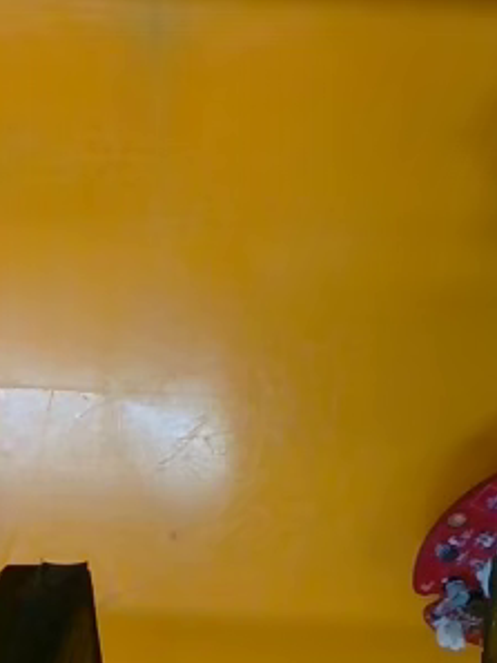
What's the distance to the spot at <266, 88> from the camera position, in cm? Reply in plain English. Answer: Along the camera's viewing axis, the spot at <266, 88> is 22.6 cm out.
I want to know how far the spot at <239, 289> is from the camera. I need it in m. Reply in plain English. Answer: Along the camera's viewing axis, the spot at <239, 289> is 0.258 m out.
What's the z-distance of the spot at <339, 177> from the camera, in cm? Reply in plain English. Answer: Seen from the camera, the spot at <339, 177> lies at a depth of 23.8 cm.
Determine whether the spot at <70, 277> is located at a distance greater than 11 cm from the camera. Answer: Yes
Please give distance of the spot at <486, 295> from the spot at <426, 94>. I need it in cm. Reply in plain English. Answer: The estimated distance from the spot at <426, 94> to the spot at <486, 295> is 6.5 cm.
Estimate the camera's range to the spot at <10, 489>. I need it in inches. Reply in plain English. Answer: The range from the camera to the spot at <10, 489> is 11.8 in.
